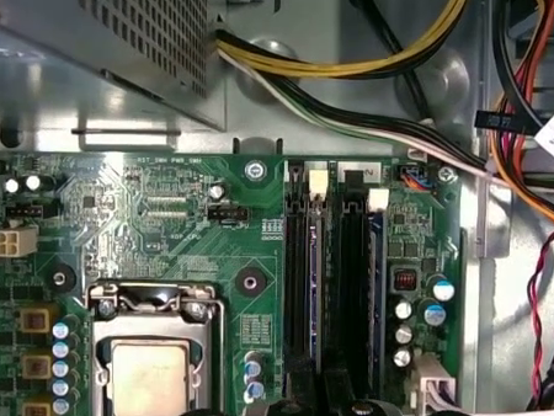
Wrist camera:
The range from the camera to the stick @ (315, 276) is 17.9cm.
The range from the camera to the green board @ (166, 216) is 19.0cm.
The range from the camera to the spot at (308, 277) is 18.2cm.
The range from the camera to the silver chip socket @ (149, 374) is 18.9cm.
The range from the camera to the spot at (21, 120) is 16.1cm.
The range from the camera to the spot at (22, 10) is 5.1cm.
